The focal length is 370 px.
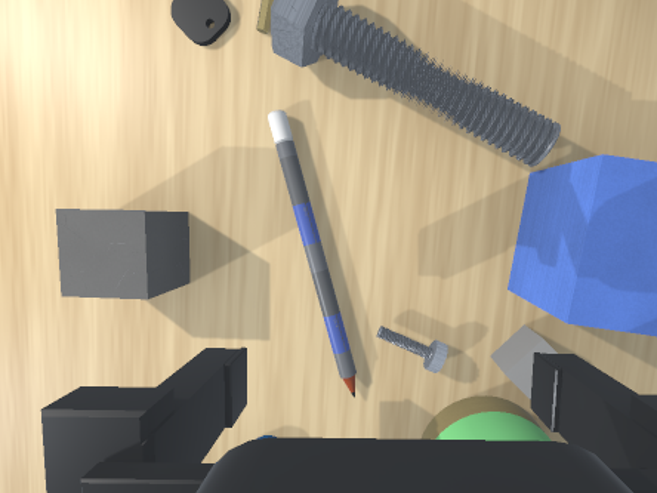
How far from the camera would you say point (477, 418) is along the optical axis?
0.16 meters

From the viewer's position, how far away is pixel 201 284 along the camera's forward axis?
7.35 inches

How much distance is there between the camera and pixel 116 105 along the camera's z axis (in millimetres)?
184

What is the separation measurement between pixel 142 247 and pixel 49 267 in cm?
7.6

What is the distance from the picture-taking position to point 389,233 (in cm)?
17.3

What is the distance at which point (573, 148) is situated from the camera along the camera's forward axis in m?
0.16

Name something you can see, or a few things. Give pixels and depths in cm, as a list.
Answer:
- pen (312, 246): 17.0 cm
- bolt (429, 351): 16.6 cm
- cube (641, 246): 10.9 cm

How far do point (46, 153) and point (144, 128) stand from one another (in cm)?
4.8

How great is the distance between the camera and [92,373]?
19.8 cm

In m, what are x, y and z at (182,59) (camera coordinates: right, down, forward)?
(-0.063, -0.083, 0.178)

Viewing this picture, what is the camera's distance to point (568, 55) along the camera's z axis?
0.16m

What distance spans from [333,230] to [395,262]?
33 millimetres

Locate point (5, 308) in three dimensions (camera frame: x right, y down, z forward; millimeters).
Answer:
(-155, 31, 200)

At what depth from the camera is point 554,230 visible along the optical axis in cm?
13.2
